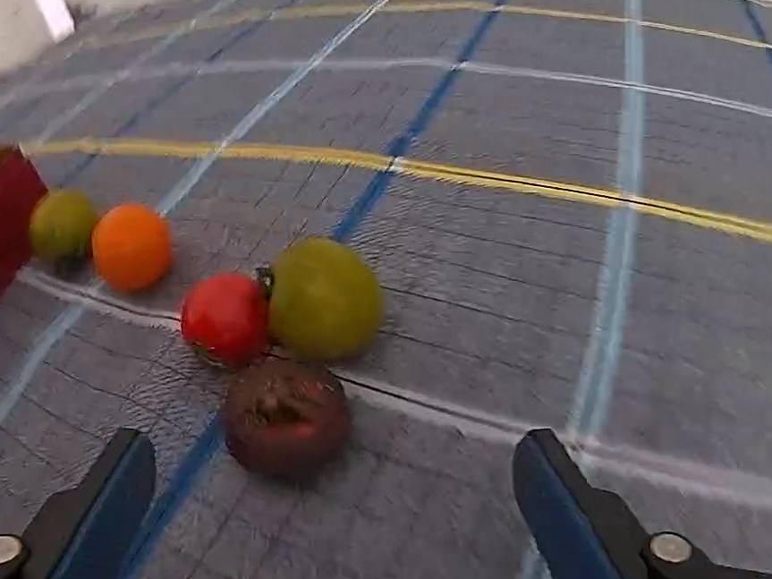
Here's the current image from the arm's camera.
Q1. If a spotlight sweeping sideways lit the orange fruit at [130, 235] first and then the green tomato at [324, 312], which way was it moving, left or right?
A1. right

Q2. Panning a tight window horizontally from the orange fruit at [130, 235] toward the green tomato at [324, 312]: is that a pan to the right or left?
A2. right

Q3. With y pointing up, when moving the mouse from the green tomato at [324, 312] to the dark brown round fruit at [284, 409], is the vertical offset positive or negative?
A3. negative

